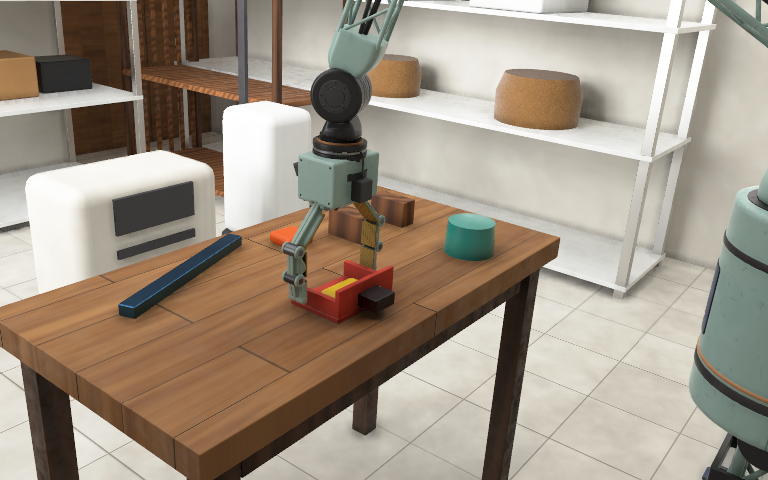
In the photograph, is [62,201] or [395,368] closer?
[395,368]

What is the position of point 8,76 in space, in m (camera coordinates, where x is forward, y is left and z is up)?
(3.425, 1.814, 0.790)

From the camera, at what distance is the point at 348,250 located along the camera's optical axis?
1.488 m

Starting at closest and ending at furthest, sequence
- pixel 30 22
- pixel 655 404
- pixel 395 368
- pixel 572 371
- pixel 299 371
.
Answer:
1. pixel 299 371
2. pixel 395 368
3. pixel 655 404
4. pixel 572 371
5. pixel 30 22

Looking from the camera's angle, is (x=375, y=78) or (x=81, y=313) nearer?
(x=81, y=313)

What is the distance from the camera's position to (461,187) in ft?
13.435

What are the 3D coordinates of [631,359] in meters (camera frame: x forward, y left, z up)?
(2.613, -0.912, -0.440)

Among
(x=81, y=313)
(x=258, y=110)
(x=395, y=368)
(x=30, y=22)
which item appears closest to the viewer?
(x=81, y=313)

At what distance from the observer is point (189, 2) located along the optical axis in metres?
4.410

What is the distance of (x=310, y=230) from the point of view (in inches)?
45.24

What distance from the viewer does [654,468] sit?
203.8cm

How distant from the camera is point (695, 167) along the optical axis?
340.8 centimetres

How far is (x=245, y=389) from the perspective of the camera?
0.991m

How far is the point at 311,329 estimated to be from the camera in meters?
1.162

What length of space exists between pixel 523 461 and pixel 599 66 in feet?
6.996

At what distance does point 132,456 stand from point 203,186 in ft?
3.043

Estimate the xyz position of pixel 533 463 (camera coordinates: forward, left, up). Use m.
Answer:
(2.027, -0.427, -0.639)

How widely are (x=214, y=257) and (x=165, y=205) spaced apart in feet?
3.412

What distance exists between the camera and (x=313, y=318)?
3.930ft

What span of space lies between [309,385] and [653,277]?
106.76 inches

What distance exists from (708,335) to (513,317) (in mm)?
586

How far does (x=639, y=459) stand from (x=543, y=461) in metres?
0.290

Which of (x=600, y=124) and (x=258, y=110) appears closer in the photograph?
(x=258, y=110)
